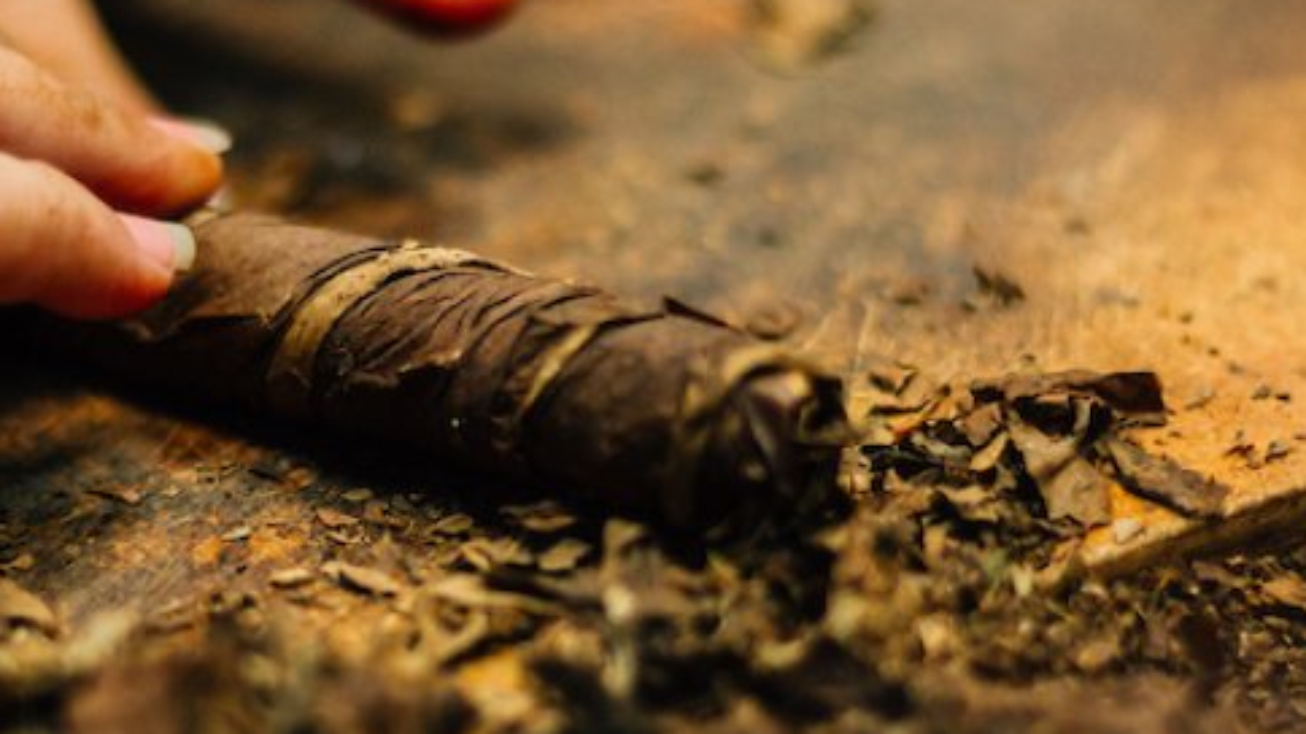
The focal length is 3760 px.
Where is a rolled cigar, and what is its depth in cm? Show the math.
Position in the image: (484, 373)
Edge pixels: (63, 330), (840, 443)
Size in pixels = sqrt((840 - 63)^2 + (443 - 330)^2) = 785 px
True size ≈ 7.9 cm
Depth = focal length * true size / size in pixels = 3760 * 7.9 / 785 = 37.8 cm
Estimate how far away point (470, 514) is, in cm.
38.3
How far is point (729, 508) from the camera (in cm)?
36.7
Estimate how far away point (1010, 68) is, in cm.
46.1
